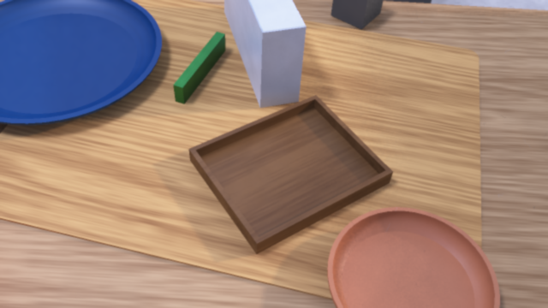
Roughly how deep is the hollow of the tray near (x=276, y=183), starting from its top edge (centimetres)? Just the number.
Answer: 0.9
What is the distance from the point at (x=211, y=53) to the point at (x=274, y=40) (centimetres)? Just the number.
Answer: 8.6
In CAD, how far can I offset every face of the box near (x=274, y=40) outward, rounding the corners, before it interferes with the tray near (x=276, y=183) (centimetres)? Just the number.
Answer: 1.1
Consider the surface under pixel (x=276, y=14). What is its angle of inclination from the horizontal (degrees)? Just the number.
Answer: 0
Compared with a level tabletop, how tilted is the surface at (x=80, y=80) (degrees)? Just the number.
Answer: 0
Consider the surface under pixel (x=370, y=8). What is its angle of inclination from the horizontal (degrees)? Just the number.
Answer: 89
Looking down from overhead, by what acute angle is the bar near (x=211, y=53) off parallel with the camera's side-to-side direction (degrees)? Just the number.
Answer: 68
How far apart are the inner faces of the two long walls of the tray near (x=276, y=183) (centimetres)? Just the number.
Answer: 8.7
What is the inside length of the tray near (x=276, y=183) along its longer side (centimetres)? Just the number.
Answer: 10.7
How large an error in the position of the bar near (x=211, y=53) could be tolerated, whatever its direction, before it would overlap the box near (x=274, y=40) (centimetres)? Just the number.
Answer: 1.1
